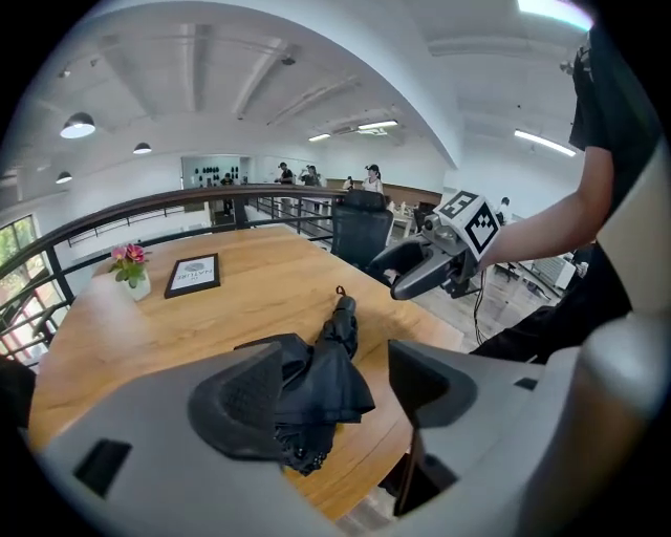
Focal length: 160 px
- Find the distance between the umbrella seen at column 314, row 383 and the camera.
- 13.1 cm
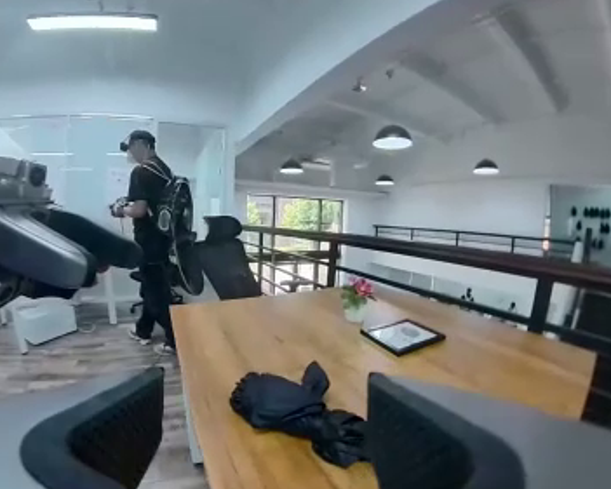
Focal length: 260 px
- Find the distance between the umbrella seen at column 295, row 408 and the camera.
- 34.8 cm
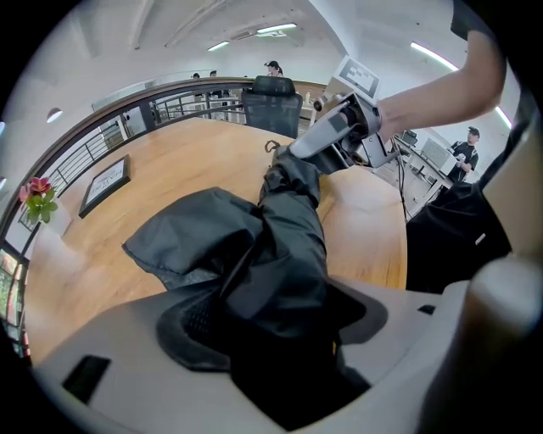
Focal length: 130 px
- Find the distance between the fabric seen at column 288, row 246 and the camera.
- 10.2 cm
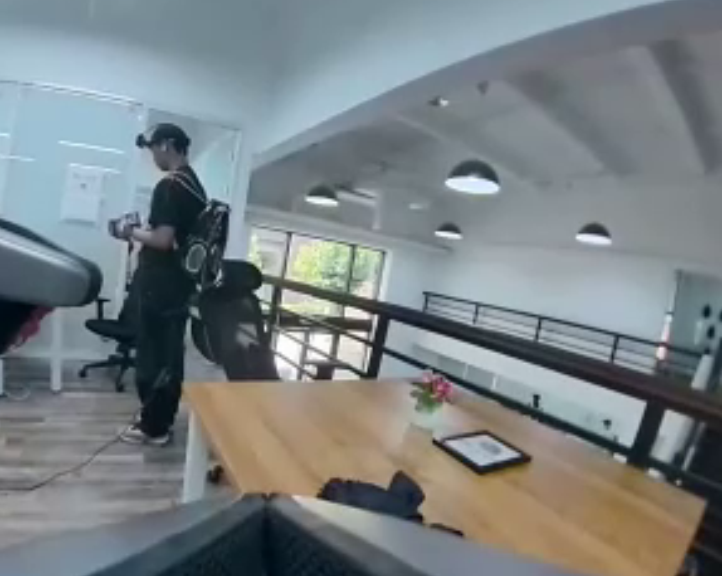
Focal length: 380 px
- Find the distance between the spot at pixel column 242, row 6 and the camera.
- 303.9 cm
